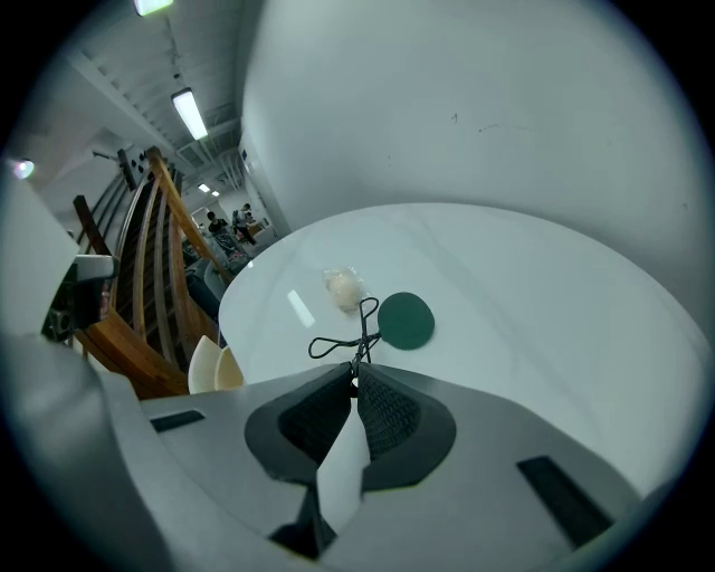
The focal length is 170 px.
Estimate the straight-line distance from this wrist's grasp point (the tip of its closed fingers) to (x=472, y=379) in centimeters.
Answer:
10.2

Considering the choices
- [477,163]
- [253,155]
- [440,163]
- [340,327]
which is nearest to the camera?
[340,327]

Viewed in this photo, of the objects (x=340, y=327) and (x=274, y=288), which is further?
(x=274, y=288)

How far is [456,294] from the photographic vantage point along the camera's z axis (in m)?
0.182

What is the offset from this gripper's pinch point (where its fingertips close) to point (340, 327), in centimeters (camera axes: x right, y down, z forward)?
(-1.4, -0.1, 9.1)

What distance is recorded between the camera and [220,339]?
1334mm

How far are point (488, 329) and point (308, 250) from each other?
39.6 centimetres

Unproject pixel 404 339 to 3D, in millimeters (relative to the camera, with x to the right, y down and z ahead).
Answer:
(45, 52, 154)

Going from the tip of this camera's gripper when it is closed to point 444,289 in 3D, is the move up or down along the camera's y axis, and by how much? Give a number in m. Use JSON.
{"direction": "up", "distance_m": 0.046}

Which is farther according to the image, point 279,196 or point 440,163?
point 279,196

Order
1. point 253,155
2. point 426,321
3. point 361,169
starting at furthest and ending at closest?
point 253,155 → point 361,169 → point 426,321

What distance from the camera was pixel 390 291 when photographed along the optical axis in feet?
0.721

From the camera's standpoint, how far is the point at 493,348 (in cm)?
12.2

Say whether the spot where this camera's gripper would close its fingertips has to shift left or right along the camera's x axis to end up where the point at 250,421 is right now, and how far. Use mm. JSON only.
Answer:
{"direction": "left", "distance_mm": 29}

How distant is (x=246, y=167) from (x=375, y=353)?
3618 mm

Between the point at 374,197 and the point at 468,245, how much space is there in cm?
51.0

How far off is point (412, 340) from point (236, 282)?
482mm

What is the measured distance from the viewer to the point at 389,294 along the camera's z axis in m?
0.215

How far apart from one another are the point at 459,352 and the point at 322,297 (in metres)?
0.193

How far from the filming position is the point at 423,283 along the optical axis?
0.212 m

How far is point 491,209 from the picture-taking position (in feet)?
1.024

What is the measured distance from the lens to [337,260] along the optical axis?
0.327 meters

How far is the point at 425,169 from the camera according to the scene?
16.04 inches

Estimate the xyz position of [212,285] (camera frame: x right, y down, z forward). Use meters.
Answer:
(-1.591, 0.012, 1.518)

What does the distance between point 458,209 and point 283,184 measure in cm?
177.9

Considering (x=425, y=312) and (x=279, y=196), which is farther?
(x=279, y=196)

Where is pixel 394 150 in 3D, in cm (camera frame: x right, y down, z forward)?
(11.4, -41.8, 43.9)
